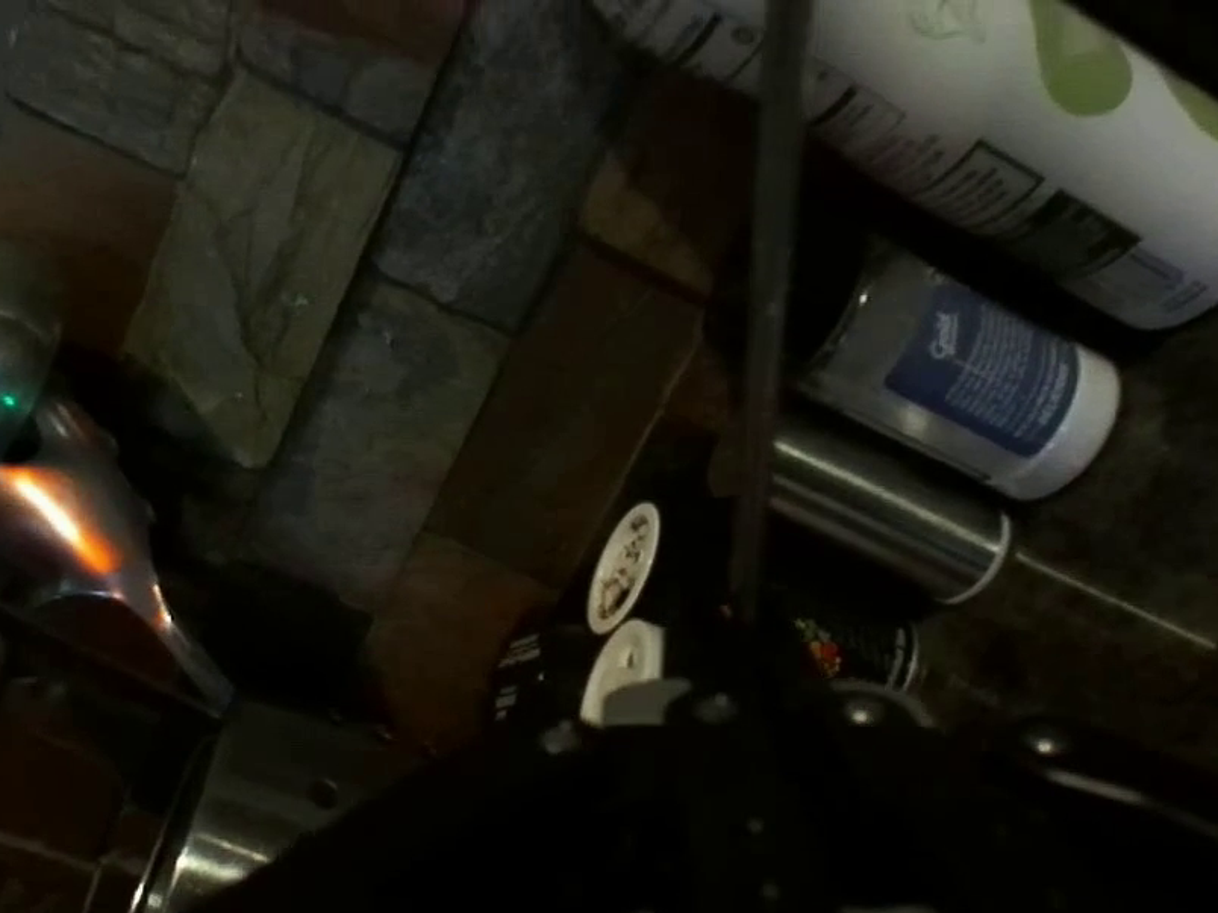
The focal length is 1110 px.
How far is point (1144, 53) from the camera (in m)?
0.26
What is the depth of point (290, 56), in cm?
27.7
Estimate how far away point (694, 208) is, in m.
0.30
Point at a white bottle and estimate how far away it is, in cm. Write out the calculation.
Pixel: (936, 365)
Edge pixels: (927, 454), (1003, 311)
Size in pixels = √((1003 - 927)² + (454 - 311)²) = 162 px
Real size ≈ 4.0 cm
Depth = focal length · real size / size in pixels = 1110 · 4.0 / 162 = 27.4 cm
